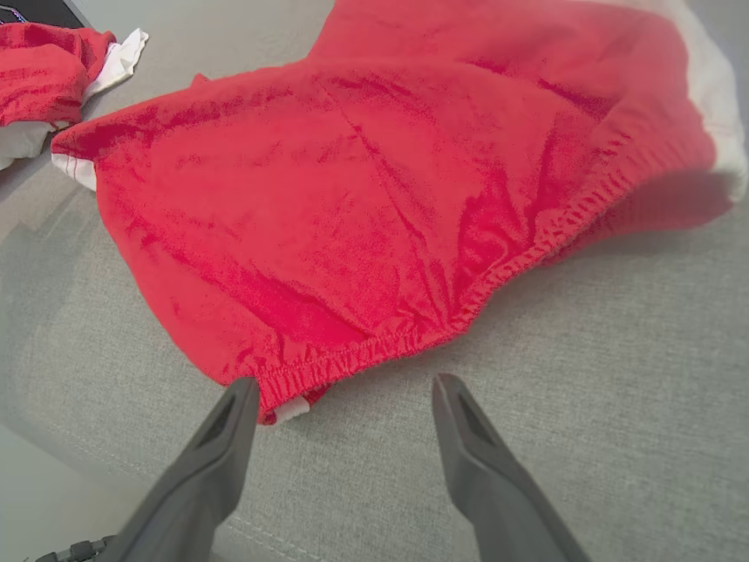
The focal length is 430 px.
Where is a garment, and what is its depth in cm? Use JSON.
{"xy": [337, 188], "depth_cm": 20.8}
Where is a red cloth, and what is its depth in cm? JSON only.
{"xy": [16, 77], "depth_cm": 39.6}
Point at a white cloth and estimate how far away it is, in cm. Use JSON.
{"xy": [1, 145], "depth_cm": 40.4}
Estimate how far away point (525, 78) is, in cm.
19.2
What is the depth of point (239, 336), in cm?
18.0
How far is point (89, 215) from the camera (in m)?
0.321
